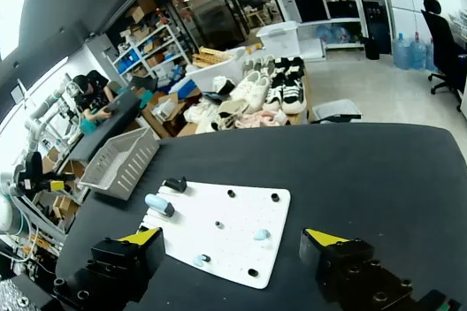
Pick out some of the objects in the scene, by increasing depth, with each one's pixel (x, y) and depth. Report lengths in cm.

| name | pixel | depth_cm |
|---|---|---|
| light blue plastic peg | [262, 234] | 25.1 |
| white pegboard | [233, 233] | 27.6 |
| light blue plastic peg | [158, 204] | 32.4 |
| gray plastic basket | [116, 169] | 64.7 |
| black and white sneaker | [294, 101] | 78.1 |
| white sneaker | [228, 111] | 82.7 |
| black and white sneaker | [274, 98] | 84.7 |
| white sneaker | [256, 96] | 92.2 |
| white sneaker | [243, 87] | 95.7 |
| white plastic bin | [233, 68] | 107.8 |
| white plastic bin | [279, 40] | 109.6 |
| metal shelving unit | [134, 47] | 309.4 |

